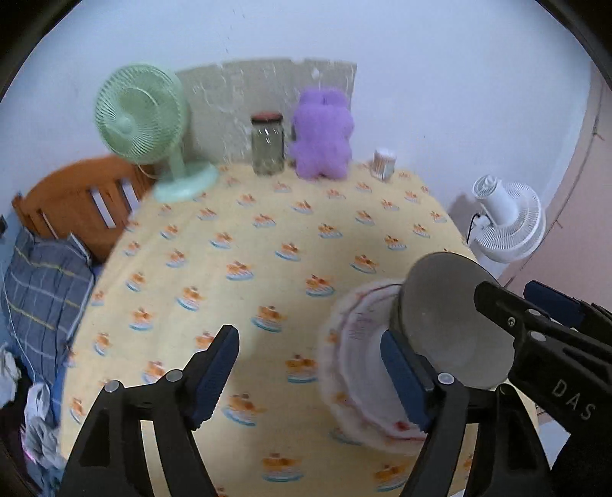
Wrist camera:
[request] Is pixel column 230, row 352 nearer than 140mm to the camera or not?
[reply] yes
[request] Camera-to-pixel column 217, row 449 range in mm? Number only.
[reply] 175
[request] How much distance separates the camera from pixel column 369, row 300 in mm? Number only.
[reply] 250
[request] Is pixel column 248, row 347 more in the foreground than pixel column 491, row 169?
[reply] yes
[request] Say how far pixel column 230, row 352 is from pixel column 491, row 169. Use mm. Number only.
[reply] 936
